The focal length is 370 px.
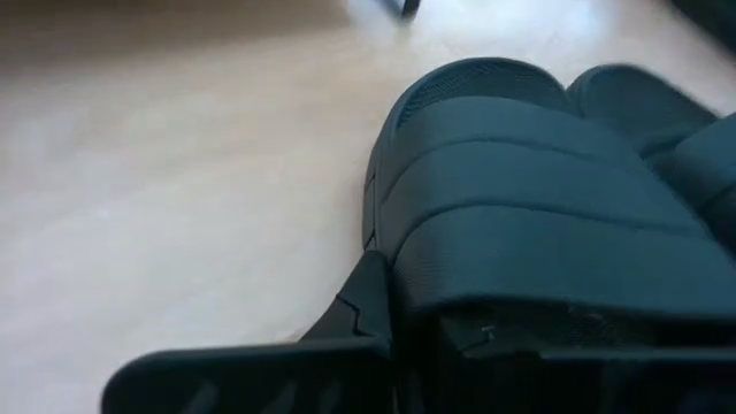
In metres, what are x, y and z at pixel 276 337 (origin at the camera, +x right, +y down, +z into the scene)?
(-0.030, 0.040, 0.116)

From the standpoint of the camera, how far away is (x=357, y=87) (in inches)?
7.09

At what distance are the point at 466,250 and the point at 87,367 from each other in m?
0.11

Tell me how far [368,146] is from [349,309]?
0.10 metres

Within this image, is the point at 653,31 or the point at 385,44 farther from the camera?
the point at 653,31

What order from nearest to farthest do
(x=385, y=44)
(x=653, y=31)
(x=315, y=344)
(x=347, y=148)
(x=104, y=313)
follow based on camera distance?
(x=315, y=344)
(x=104, y=313)
(x=347, y=148)
(x=385, y=44)
(x=653, y=31)

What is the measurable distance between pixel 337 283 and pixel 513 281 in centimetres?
6.5

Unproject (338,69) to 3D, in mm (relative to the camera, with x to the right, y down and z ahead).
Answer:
(-16, -70, 184)

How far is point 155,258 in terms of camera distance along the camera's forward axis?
120 millimetres

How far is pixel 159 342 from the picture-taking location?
0.11 m

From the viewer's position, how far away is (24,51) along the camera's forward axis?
0.489 feet

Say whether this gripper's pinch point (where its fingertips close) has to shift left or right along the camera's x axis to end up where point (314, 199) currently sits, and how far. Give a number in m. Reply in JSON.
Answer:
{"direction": "left", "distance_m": 0.032}

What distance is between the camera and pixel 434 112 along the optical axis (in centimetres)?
12.3

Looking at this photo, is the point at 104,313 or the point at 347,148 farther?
the point at 347,148

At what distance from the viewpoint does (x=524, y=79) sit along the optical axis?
153 mm

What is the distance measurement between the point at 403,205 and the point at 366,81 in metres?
0.10

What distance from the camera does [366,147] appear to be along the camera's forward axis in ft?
0.53

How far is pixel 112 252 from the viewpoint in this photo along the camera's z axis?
0.12m

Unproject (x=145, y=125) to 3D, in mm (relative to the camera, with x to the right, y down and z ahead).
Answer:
(-88, -33, 144)

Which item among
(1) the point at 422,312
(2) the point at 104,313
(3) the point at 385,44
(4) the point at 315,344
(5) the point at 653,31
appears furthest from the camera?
(5) the point at 653,31

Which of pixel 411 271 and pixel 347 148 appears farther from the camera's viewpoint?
pixel 347 148

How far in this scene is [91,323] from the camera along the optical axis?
4.22 inches

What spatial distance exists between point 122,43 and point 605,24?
0.31 m

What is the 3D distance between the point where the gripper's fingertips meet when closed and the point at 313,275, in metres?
0.04

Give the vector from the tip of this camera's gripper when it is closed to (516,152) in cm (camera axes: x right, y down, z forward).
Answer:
(3.4, -3.6, 0.1)

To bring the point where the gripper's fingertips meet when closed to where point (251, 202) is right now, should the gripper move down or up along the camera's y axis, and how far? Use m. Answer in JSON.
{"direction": "up", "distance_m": 0.022}

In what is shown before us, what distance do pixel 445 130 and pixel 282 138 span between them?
7.2 centimetres
